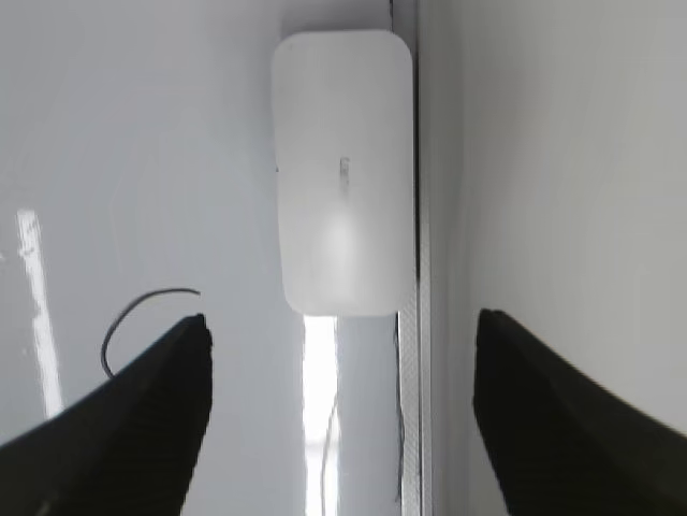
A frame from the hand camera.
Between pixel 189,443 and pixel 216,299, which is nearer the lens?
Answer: pixel 189,443
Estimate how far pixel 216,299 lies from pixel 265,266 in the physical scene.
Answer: 0.033 m
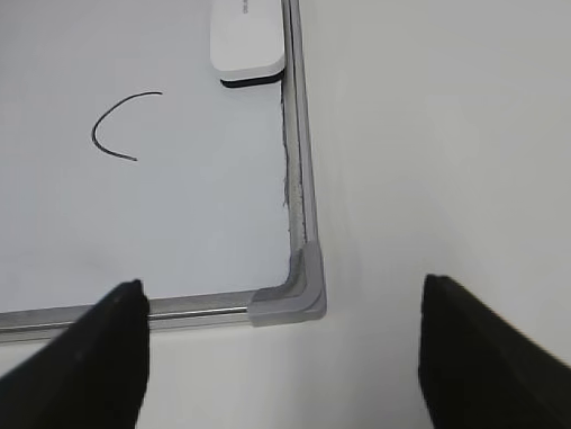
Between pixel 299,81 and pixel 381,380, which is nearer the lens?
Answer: pixel 381,380
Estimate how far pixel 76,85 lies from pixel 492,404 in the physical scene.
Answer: 0.472 m
